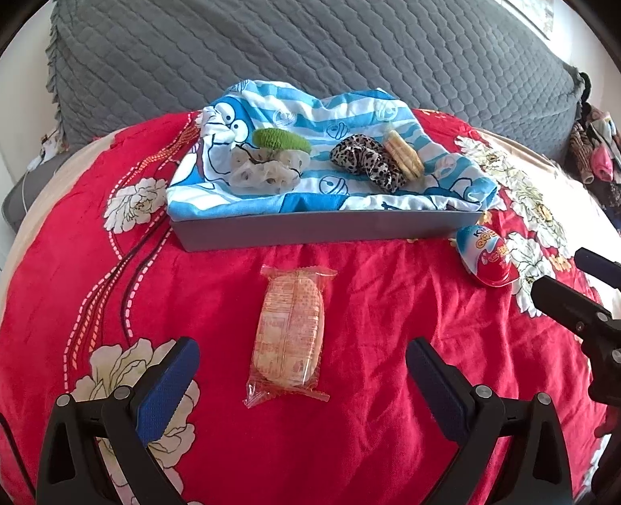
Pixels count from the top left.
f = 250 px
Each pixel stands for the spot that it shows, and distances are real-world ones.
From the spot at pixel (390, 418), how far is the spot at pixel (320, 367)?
5.9 centimetres
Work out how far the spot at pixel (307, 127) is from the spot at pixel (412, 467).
40.0 centimetres
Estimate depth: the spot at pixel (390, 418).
12.7 centimetres
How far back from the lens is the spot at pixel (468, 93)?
52.3 centimetres
